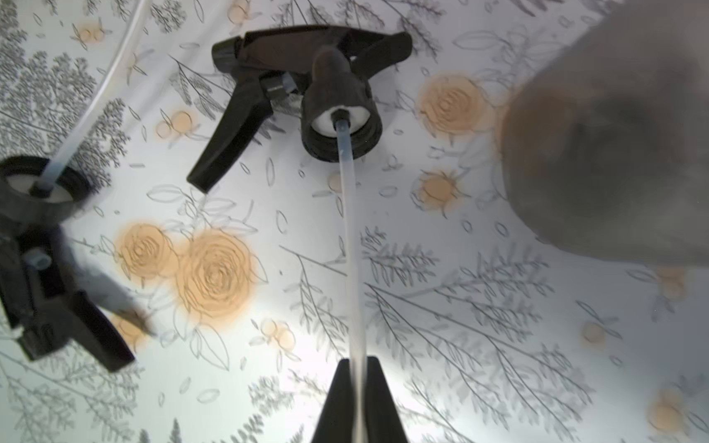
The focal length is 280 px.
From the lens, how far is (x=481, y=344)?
12.9 cm

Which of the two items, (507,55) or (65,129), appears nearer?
(507,55)

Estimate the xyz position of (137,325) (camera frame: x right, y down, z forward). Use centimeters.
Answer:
(-11.5, 5.1, 14.9)

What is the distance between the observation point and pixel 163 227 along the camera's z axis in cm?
14.8

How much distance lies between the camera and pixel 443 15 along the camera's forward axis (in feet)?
0.433

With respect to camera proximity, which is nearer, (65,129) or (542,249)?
(542,249)

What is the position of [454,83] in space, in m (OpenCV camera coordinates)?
(0.048, -0.062, 0.131)

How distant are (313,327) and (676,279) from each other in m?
0.162

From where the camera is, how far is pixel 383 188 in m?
0.135

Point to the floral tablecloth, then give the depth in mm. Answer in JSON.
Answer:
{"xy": [470, 329], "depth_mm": 130}

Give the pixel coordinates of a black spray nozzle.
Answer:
[328,88]

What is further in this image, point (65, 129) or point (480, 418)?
point (65, 129)

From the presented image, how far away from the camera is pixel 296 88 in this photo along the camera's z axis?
120 millimetres

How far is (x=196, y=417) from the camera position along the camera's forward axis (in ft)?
0.477

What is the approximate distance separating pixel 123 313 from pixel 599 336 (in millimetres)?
233

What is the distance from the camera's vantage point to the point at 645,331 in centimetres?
12.1

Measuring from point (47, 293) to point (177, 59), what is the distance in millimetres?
127

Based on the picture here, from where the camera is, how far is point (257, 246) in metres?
0.142

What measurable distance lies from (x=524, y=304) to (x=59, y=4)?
0.289 metres
